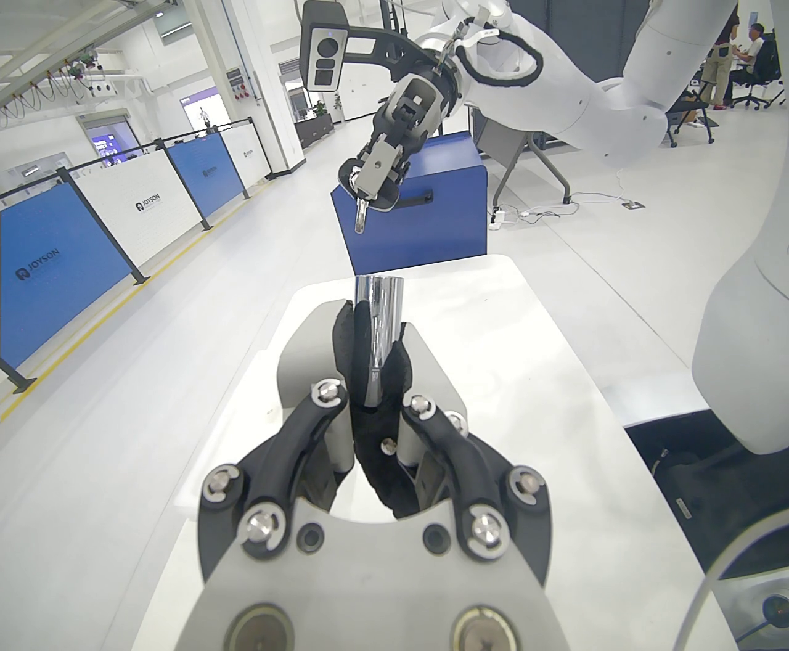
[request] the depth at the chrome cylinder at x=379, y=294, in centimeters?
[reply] 11.7 cm
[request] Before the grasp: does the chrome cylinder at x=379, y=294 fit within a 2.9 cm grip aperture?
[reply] yes
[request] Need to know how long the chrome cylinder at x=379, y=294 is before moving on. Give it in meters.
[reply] 0.051 m
